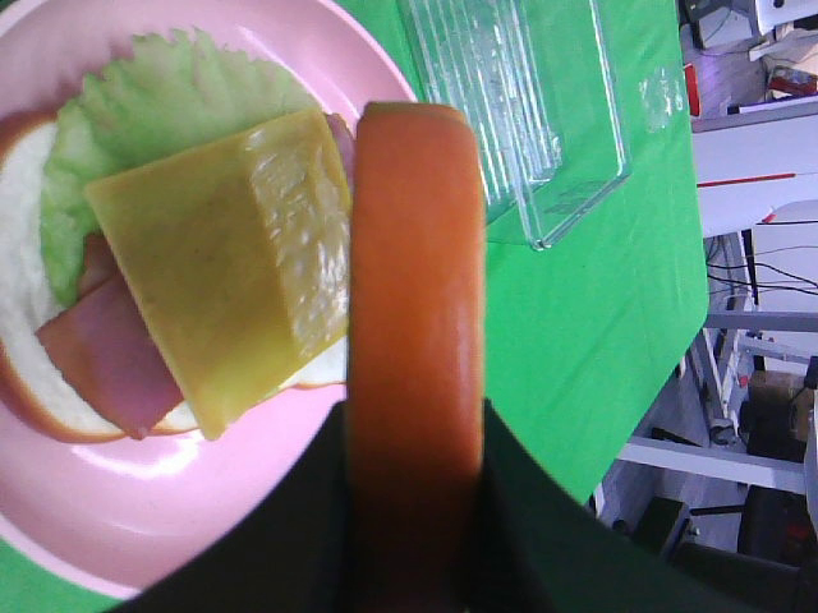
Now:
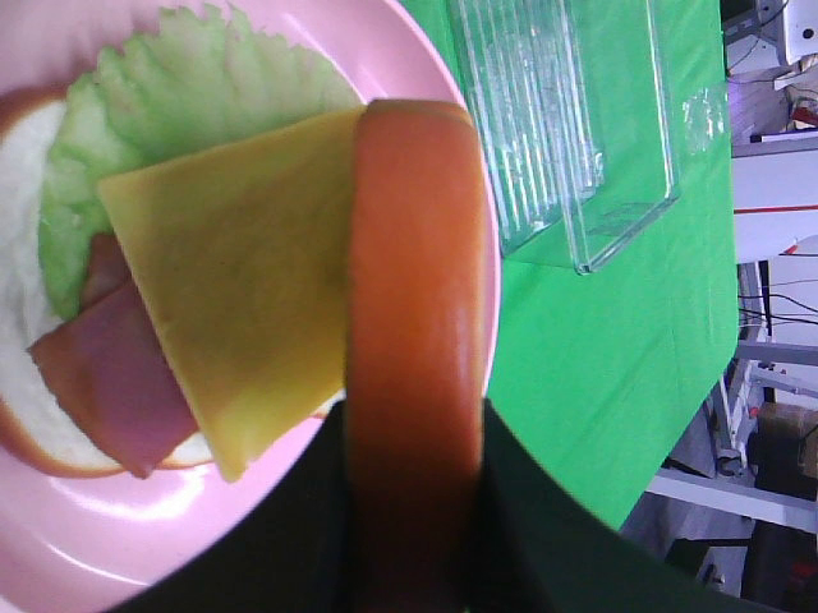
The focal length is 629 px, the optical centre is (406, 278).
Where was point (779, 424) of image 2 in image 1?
[769, 392]
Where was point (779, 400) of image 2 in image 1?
[768, 368]
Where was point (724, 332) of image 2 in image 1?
[693, 302]
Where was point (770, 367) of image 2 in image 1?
[758, 335]
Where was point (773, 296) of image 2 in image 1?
[758, 265]
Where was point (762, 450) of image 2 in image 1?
[753, 417]
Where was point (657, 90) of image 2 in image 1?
[604, 75]
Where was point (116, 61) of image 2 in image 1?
[98, 85]
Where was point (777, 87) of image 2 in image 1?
[753, 58]
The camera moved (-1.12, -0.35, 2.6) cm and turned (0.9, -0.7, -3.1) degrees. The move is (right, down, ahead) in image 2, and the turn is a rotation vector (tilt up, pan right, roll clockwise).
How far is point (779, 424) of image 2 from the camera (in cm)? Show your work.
Same point in image 1: (769, 392)
Lens distortion: small
Corrected for the turn = (769, 392) rotated by (-0.9, 0.7, 3.1) degrees = (773, 423)
Shift in x = 773 - 779 = -6 px, too small to triangulate
Depth by eye: about 306.0 cm
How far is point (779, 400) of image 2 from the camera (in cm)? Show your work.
Same point in image 1: (768, 368)
Lens distortion: small
Corrected for the turn = (768, 368) rotated by (-0.9, 0.7, 3.1) degrees = (774, 399)
Shift in x = 774 - 779 = -5 px, too small to triangulate
Depth by eye: about 320.9 cm
